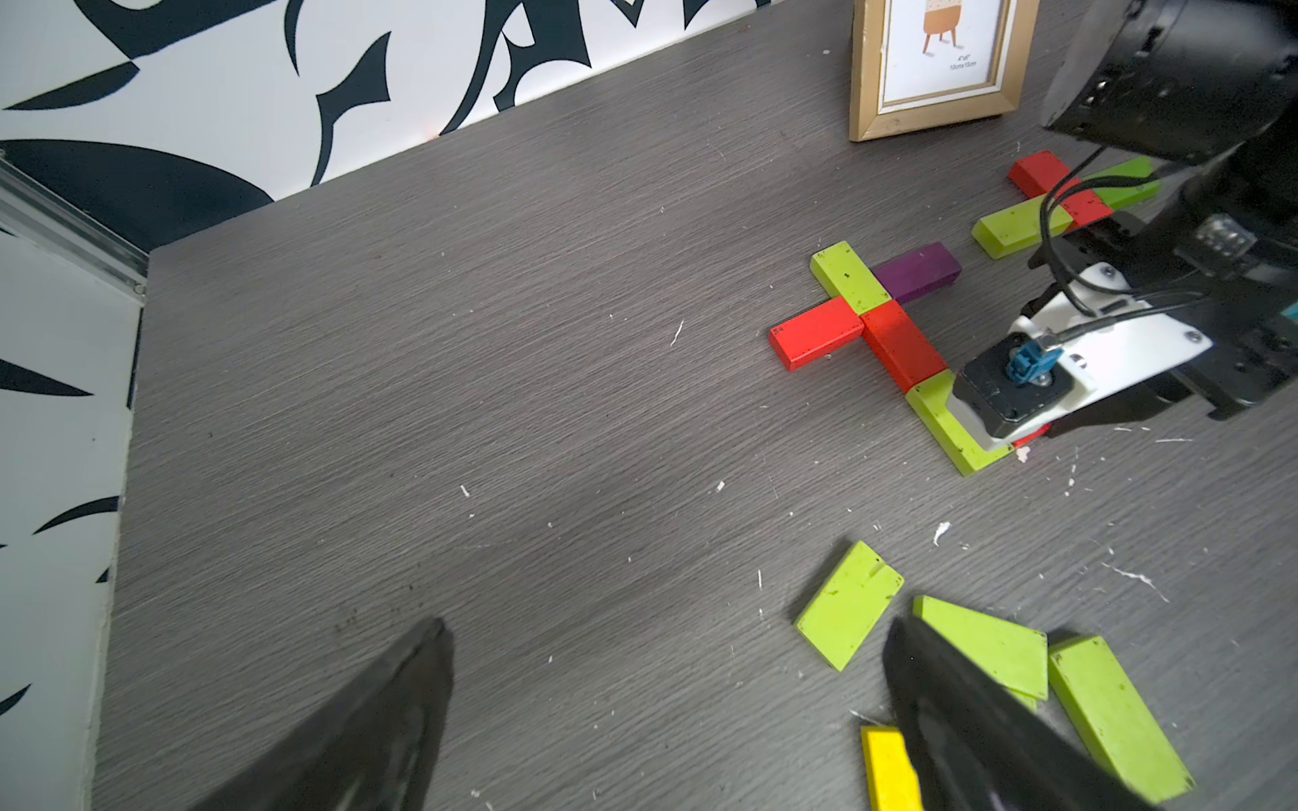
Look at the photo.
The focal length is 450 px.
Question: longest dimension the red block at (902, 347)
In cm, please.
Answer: Approximately 5.7 centimeters.

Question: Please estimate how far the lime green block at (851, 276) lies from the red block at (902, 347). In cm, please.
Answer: Approximately 6.3 centimeters.

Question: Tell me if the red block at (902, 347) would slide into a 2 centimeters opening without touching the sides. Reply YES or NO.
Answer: NO.

